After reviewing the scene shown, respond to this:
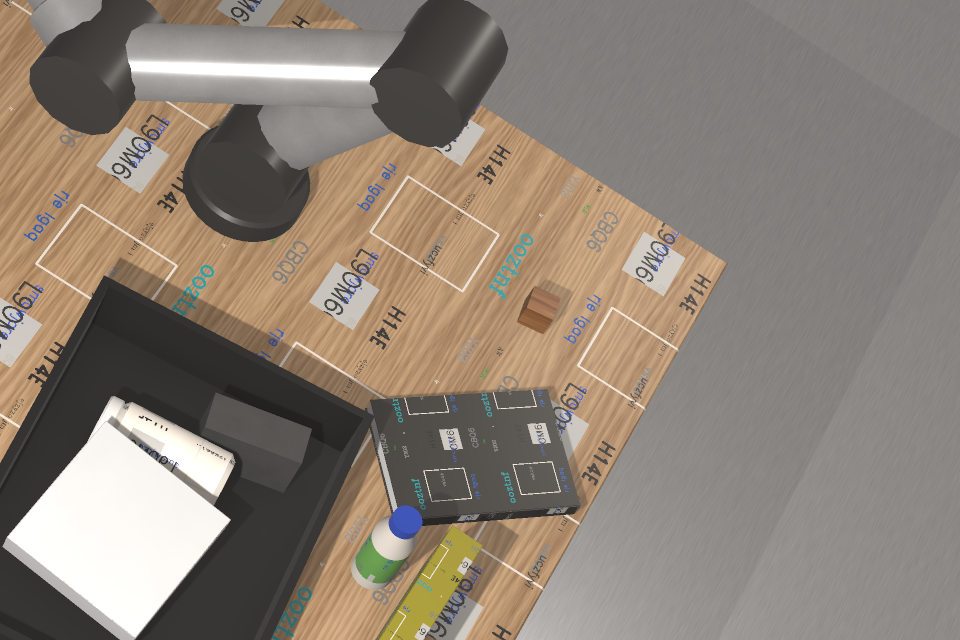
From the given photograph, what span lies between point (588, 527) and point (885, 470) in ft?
1.558

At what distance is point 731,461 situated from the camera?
168.39 inches

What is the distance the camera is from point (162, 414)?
10.220 feet

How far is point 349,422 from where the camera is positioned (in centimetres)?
311.9

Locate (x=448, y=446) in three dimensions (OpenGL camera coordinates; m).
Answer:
(-0.032, -0.128, -3.192)

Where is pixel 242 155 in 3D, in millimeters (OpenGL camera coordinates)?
(-238, 165, -3156)

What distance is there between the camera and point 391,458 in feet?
10.371

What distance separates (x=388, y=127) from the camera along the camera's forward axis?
303.0 centimetres

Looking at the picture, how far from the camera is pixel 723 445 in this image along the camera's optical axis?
14.062 ft

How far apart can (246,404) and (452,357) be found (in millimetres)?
281

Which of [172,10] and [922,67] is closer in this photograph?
[172,10]

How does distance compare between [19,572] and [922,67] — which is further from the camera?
[922,67]

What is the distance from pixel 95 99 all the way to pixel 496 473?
562mm

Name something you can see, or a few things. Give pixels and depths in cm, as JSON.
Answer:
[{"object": "block", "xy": [538, 310], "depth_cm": 330.1}]

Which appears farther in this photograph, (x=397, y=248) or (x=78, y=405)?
(x=397, y=248)

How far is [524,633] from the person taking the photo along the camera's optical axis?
402.9 cm

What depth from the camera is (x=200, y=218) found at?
3.246 meters

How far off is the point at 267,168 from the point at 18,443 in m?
0.398
